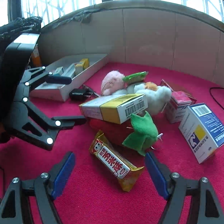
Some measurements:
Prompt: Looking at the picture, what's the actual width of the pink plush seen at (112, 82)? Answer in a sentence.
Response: The width across the pink plush seen at (112, 82) works out to 55 millimeters.

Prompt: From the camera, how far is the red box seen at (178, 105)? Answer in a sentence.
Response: The camera's distance to the red box seen at (178, 105) comes out to 153 millimeters.

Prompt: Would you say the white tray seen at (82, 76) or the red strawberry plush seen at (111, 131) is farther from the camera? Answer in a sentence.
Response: Given the white tray seen at (82, 76) and the red strawberry plush seen at (111, 131), the farther one from the lens is the white tray.

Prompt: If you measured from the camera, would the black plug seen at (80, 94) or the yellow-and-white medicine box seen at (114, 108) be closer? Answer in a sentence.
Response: Weighing the black plug seen at (80, 94) against the yellow-and-white medicine box seen at (114, 108) for camera distance, the nearer is the yellow-and-white medicine box.

